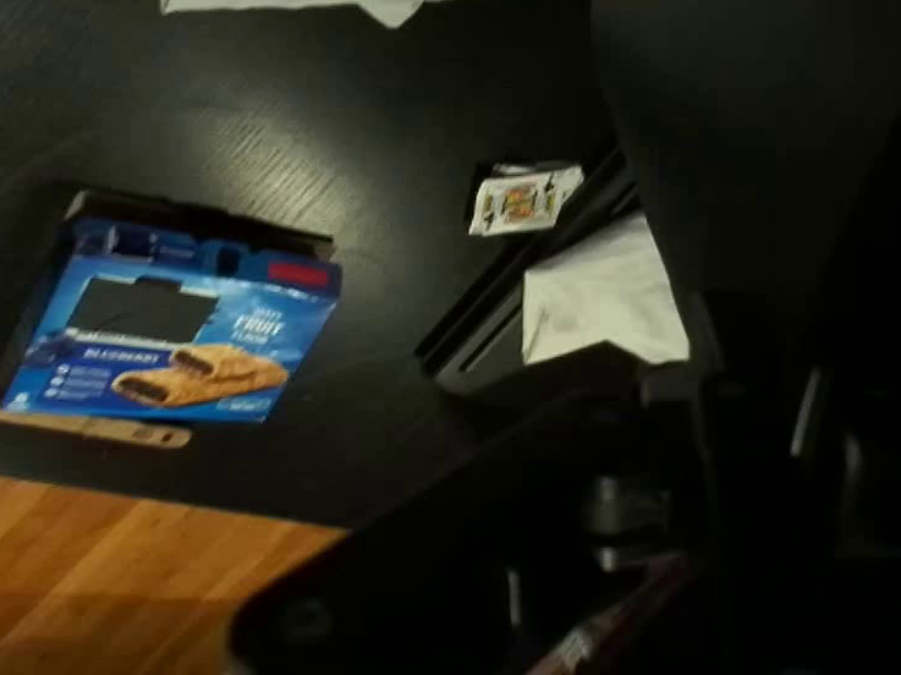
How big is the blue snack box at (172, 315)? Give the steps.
Actual span: about 19.8 cm
Opposite edges: (35, 299), (319, 333)
Apparent span = sqrt((319 - 35)^2 + (333 - 299)^2) = 286 px
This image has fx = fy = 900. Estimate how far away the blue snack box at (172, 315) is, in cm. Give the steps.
Depth = focal length * actual span / apparent span = 900 * 19.8 / 286 = 62.3 cm
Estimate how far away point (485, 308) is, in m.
0.85
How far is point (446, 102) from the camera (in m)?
0.69
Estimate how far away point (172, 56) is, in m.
0.56
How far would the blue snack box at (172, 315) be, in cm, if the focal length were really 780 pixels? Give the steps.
Depth = focal length * actual span / apparent span = 780 * 19.8 / 286 = 54.0 cm
